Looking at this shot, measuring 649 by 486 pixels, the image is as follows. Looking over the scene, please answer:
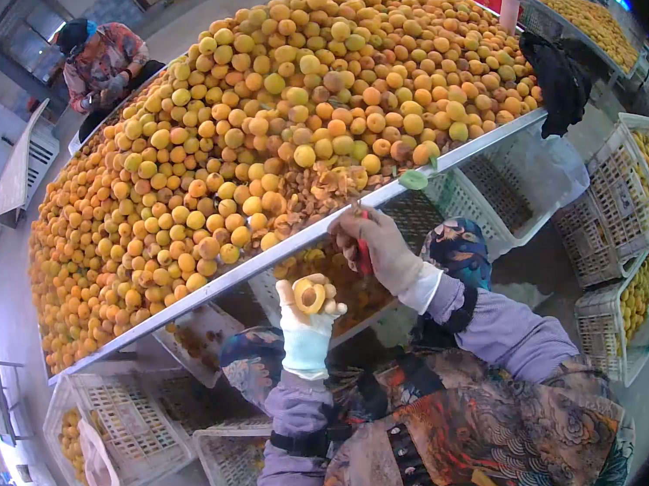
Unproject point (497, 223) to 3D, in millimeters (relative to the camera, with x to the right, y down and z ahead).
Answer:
(438, -53, 571)

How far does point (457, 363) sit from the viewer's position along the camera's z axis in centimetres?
36.0

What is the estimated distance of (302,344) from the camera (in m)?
0.340

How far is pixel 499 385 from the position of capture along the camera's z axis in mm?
242

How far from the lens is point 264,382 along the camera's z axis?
38.6cm

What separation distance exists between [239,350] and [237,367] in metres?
0.029

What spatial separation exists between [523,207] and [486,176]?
7.49 inches

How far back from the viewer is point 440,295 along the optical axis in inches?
12.09

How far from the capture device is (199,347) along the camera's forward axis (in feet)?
2.863

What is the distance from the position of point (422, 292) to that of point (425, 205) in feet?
2.136

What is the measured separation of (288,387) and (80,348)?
620 mm

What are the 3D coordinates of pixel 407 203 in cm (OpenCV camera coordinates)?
(29.1, -13.8, 90.0)

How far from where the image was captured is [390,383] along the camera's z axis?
1.158 ft

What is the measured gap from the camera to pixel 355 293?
67.2 centimetres

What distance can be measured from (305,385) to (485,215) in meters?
0.597

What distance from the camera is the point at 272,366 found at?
403 mm

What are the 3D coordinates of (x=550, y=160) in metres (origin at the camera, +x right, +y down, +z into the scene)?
(0.699, -0.258, 0.565)

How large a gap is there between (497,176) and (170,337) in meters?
1.458
